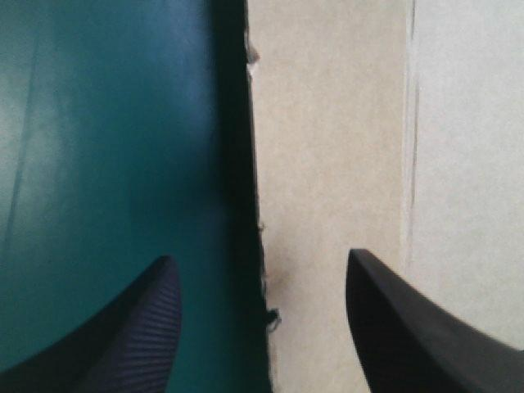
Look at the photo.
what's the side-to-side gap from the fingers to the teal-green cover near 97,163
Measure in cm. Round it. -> That's 7 cm to the left.
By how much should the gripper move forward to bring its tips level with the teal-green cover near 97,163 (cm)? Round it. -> Around 6 cm forward.
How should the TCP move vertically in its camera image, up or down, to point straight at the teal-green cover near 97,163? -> Looks like up.
